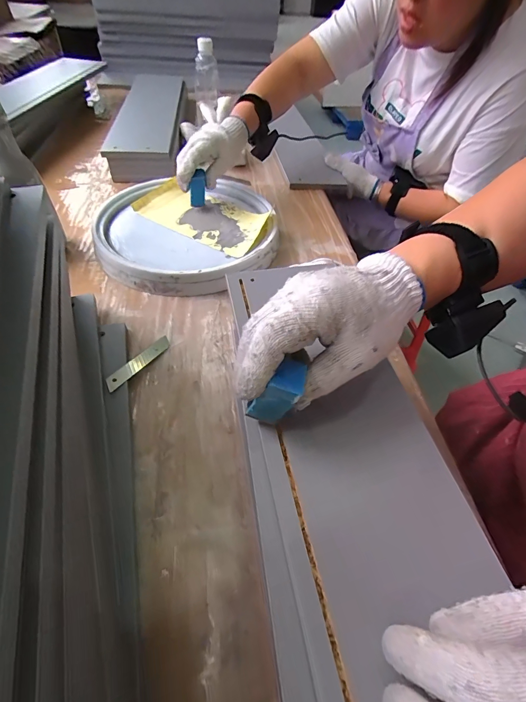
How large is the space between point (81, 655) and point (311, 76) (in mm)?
909

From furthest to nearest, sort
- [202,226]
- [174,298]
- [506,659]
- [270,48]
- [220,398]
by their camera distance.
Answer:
[270,48] → [202,226] → [174,298] → [220,398] → [506,659]

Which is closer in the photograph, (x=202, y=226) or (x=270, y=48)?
(x=202, y=226)

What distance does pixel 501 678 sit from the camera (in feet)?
0.47

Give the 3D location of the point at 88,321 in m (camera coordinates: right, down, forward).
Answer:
(-0.220, -0.037, 0.436)

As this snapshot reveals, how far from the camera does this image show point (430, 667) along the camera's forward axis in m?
0.16

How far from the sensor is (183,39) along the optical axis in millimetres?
1252

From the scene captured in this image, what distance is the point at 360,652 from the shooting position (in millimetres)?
181

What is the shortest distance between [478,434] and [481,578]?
382mm

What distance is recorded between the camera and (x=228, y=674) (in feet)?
0.81

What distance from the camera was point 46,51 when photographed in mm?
1227

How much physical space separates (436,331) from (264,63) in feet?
5.10

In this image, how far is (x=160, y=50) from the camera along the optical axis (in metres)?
1.30

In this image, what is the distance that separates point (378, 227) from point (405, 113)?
236 millimetres

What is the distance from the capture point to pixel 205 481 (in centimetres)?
33.5

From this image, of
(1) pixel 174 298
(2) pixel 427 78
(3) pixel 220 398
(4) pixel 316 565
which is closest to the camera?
(4) pixel 316 565

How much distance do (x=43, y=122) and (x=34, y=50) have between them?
478mm

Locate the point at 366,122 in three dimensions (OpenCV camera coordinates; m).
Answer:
(0.243, -0.537, 0.811)

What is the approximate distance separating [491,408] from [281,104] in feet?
2.21

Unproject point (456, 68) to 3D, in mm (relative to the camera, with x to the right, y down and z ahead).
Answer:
(340, -497, 607)

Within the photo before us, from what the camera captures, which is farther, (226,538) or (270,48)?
(270,48)

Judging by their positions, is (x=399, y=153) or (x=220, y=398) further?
(x=399, y=153)

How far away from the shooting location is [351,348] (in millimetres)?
227
